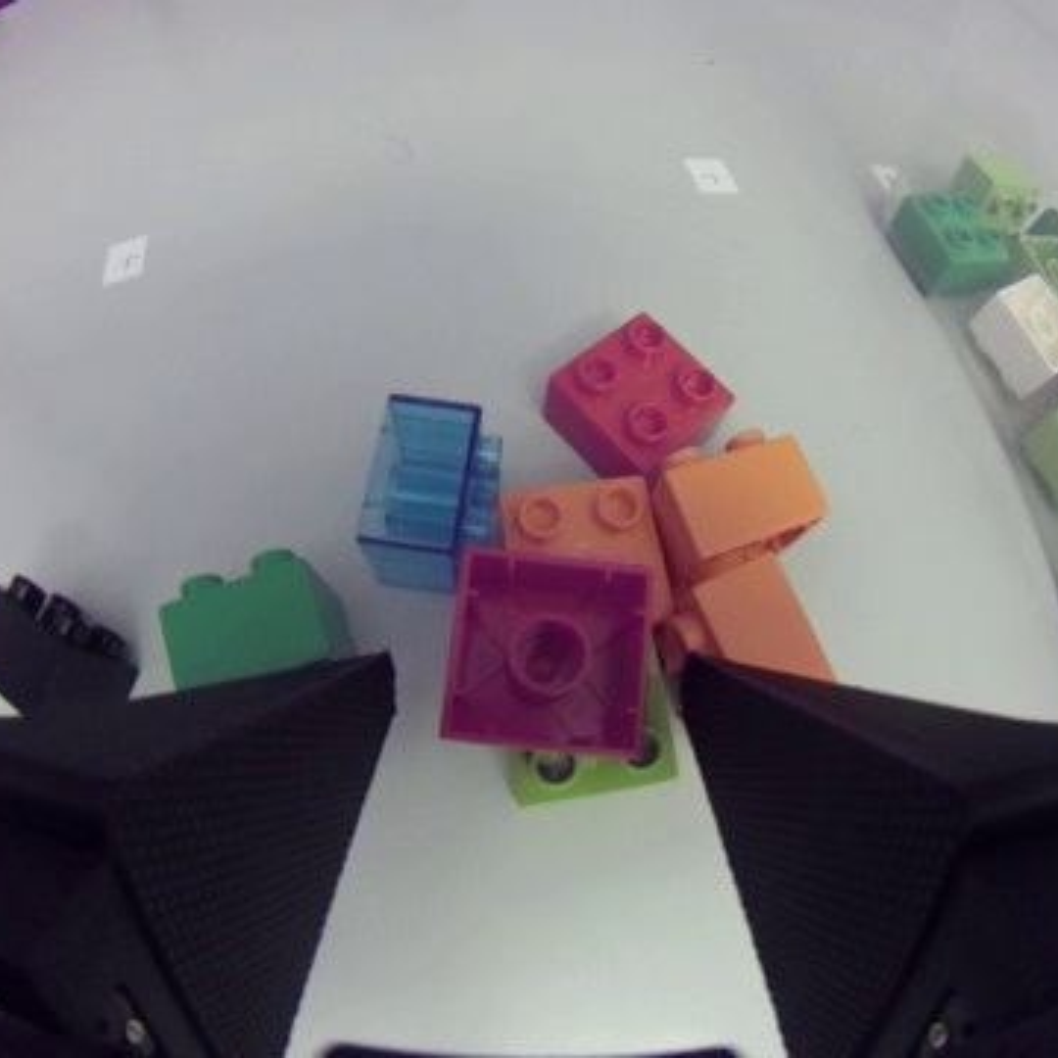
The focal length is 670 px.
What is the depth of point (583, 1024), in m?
0.113
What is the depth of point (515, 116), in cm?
21.2
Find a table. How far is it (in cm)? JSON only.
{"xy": [368, 177], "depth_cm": 19.5}
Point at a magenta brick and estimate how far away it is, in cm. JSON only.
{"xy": [548, 648], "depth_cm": 10.9}
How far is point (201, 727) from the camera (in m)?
0.061
